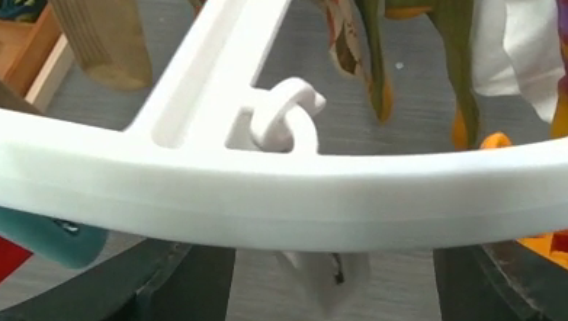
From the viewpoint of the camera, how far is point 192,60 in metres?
0.116

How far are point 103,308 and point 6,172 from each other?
0.082ft

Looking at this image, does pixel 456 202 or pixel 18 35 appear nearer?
pixel 456 202

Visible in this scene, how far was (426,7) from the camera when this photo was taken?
1.548ft

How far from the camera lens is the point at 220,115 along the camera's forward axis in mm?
111

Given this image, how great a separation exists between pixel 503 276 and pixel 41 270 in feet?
1.943

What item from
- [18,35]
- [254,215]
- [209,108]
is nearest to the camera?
[254,215]

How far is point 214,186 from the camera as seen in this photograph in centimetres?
8.6

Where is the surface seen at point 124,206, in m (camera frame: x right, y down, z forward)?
(-0.022, 0.006, 0.091)

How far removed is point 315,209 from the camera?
0.087 meters

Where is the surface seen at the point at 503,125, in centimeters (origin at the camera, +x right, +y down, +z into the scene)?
(21.2, -3.4, 58.7)

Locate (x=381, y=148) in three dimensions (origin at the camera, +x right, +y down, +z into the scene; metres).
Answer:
(0.096, -0.012, 0.605)

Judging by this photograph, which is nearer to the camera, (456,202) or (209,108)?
(456,202)

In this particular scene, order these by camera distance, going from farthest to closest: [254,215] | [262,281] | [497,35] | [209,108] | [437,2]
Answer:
[262,281] > [437,2] > [497,35] > [209,108] > [254,215]

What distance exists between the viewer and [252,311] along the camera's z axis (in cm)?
55.7

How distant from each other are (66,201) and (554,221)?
72 mm

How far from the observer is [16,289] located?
61.4 cm

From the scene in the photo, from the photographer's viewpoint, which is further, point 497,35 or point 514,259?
point 497,35

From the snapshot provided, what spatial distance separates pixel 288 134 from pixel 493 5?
0.346m

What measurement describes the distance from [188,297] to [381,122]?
0.516 meters

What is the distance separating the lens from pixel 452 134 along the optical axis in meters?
0.589

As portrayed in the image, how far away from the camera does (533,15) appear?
1.215ft

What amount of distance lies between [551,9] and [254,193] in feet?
1.085
